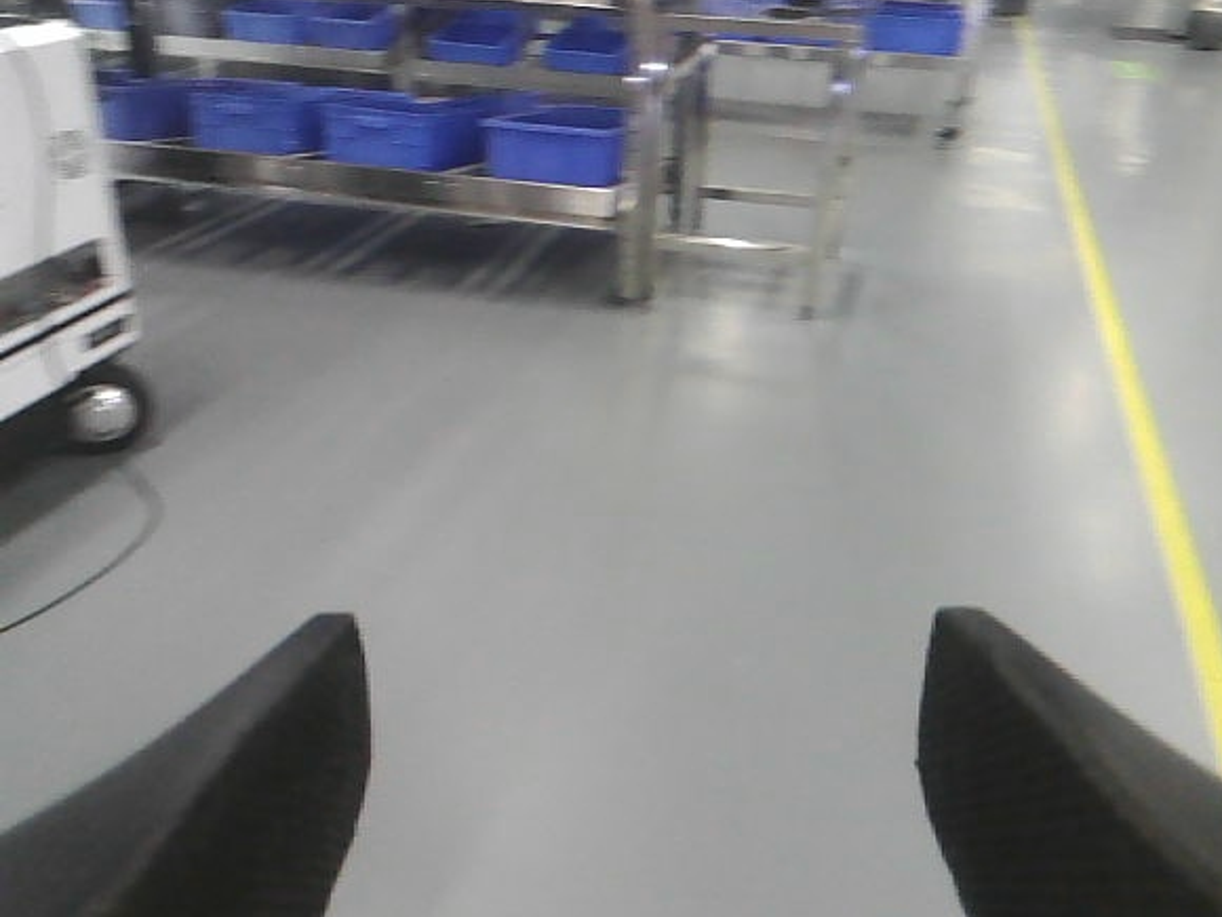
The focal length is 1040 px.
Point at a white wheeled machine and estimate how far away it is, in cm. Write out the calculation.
Location: (53, 232)
Edges: (75, 28), (75, 447)
Apparent size = 447 - 28 = 419 px
Physical size ≈ 78.3 cm
Distance = focal length × physical size / apparent size = 1040 × 78.3 / 419 = 194.3 cm
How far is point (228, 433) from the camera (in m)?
2.188
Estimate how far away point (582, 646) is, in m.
1.628
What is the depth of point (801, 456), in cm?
216.7
